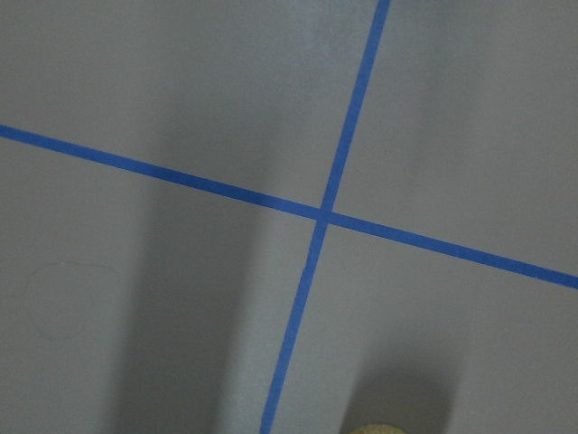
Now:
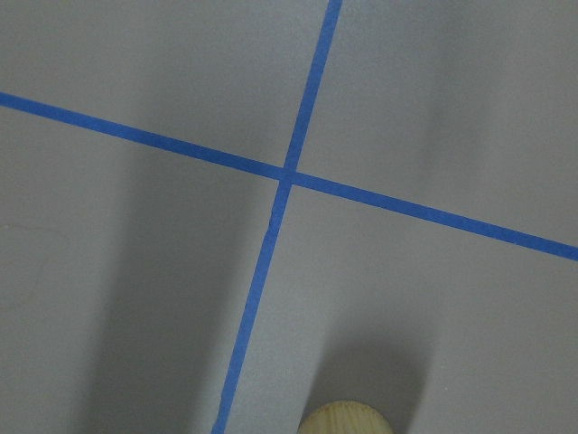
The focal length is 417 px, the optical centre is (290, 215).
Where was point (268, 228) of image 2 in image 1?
[306, 264]
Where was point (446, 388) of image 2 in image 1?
[472, 412]
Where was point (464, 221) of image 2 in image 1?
[489, 257]
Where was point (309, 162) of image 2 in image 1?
[344, 203]
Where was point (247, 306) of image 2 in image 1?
[285, 336]
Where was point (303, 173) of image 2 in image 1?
[339, 213]
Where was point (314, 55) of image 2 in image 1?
[349, 104]
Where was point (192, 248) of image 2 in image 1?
[235, 282]
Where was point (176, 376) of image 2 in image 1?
[220, 401]
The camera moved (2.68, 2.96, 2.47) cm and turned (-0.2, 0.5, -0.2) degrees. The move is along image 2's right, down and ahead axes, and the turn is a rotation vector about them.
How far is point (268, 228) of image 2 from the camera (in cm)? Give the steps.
In image 1: (306, 264)
Lens distortion: small
Without the rotation = (306, 264) rotated by (0.2, -0.5, 0.2) degrees = (302, 263)
Disparity in y = 263 - 228 = 35 px
Pixels from centre = 263 - 215 = 48 px
Depth = (focal length * move down - pixels from centre * move ahead) / disparity = (417 * 2.96 - 48 * 2.47) / 35 = (1234.32 - 118.56) / 35 = 1115.76 / 35 = 31.9 cm
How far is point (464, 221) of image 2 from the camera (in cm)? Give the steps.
In image 1: (489, 257)
Lens distortion: small
Without the rotation = (489, 257) rotated by (0.2, -0.5, 0.2) degrees = (484, 256)
Disparity in y = 256 - 221 = 35 px
Pixels from centre = 256 - 215 = 41 px
Depth = (focal length * move down - pixels from centre * move ahead) / disparity = (417 * 2.96 - 41 * 2.47) / 35 = (1234.32 - 101.27) / 35 = 1133.05 / 35 = 32.4 cm
